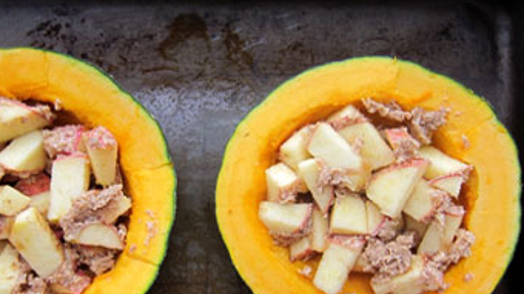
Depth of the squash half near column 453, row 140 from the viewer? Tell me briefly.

I'd estimate 0.434m.

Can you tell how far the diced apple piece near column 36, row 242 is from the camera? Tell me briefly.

It's 0.425m away.

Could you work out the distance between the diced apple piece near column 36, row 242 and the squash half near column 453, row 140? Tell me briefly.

They're about 0.204m apart.

